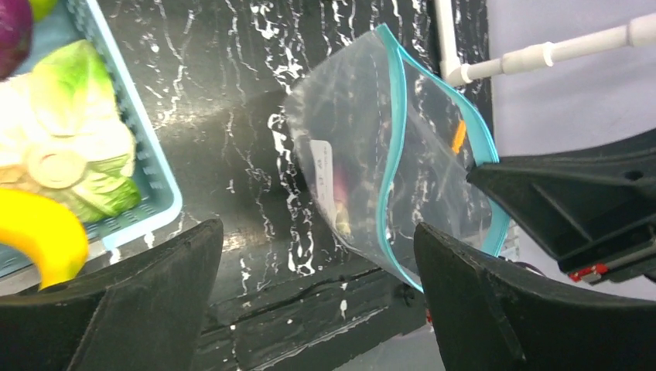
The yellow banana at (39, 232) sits 209mm from the camera.
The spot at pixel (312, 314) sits 461mm from the camera.
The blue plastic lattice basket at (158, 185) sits 287mm from the camera.
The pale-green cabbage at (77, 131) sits 236mm from the camera.
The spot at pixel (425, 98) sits 191mm from the camera.
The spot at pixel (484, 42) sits 695mm from the camera.
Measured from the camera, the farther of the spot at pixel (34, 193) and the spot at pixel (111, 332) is the spot at pixel (34, 193).
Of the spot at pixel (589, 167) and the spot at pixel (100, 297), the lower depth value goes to the spot at pixel (100, 297).
